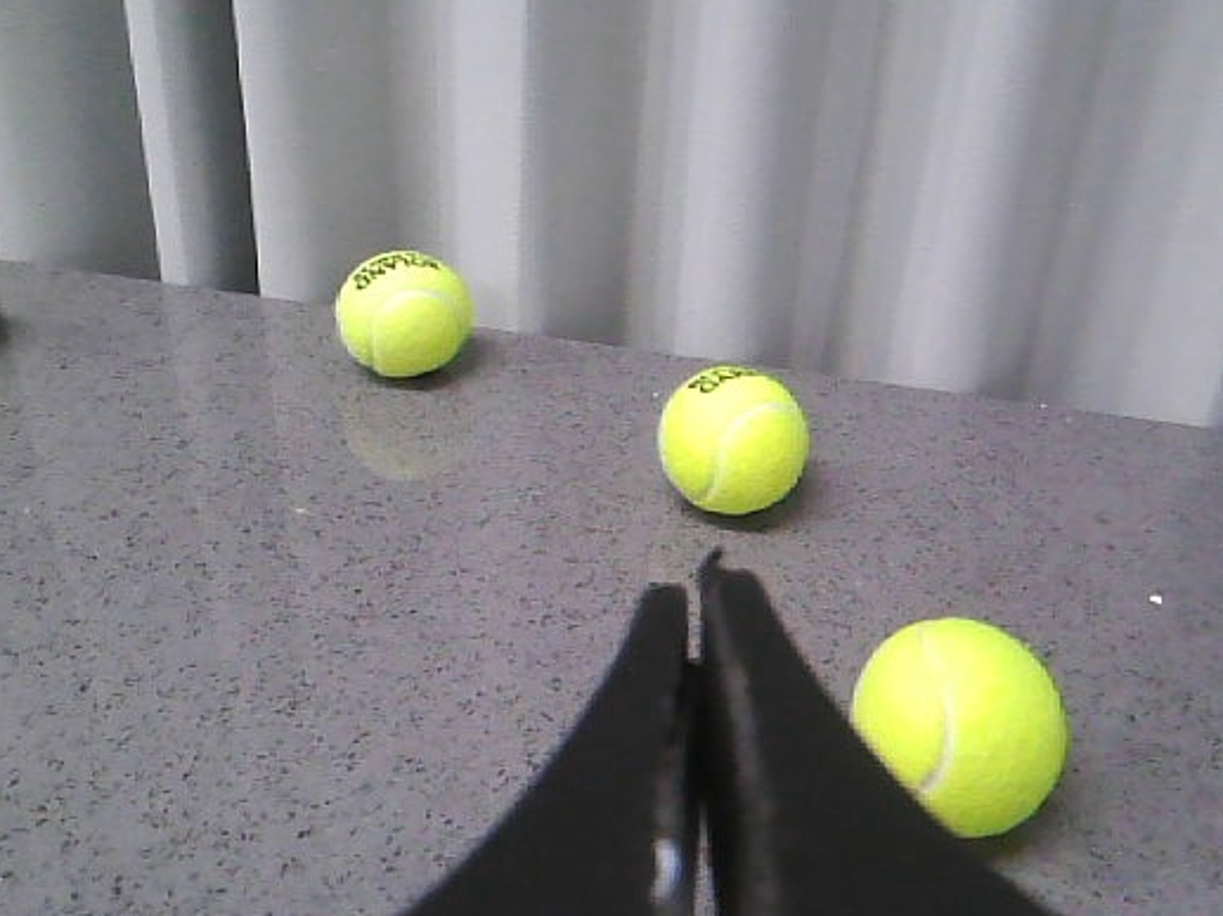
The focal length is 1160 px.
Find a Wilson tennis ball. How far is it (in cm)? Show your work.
Location: (400, 304)
Opposite edges: (337, 314), (471, 314)
Span in pixels = 471 - 337 = 134 px
Real span ≈ 6.8 cm
Depth = focal length · real span / span in pixels = 1160 · 6.8 / 134 = 58.9 cm
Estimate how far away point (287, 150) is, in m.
0.667
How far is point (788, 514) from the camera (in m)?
0.538
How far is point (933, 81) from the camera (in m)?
0.623
